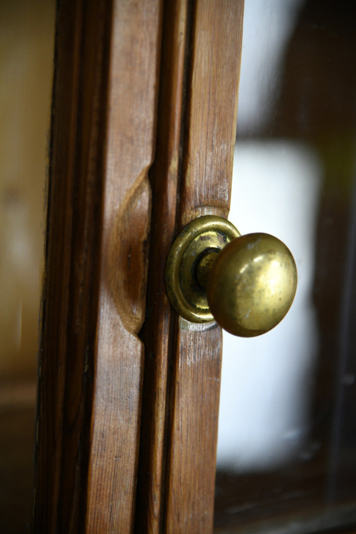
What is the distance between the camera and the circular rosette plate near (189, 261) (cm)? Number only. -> 19
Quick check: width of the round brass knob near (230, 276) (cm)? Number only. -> 3
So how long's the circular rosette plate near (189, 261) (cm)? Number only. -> 3
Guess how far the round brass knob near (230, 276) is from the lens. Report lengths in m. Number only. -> 0.18
